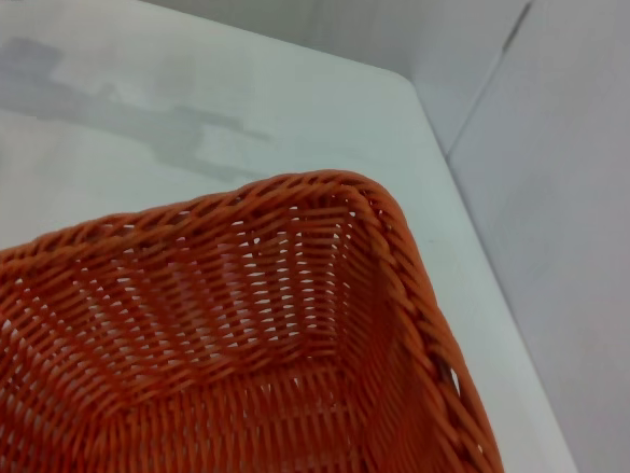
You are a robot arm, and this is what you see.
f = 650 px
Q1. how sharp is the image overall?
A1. It's a bit soft, with the background blurrier than the woven rim.

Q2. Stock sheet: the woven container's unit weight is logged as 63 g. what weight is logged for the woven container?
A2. 63 g

Q3. dist the basket located at (323, 335) to the surface at (507, 57)? No need to be exact.
A3. 31 cm

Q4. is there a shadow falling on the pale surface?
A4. Yes, there's a soft grey shadow at the upper left.

Q5. Estimate the camera's range to the surface at (623, 174). No need to be exact.
A5. 38 cm

Q6. Out of the surface at (507, 57) and the surface at (626, 91), which one is the farther away?
A6. the surface at (507, 57)

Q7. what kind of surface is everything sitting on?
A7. It's a smooth, pale tabletop with a rounded corner.

Q8. The spot located at (184, 98) and the basket located at (323, 335): which one is nearer to the camera?
A8. the basket

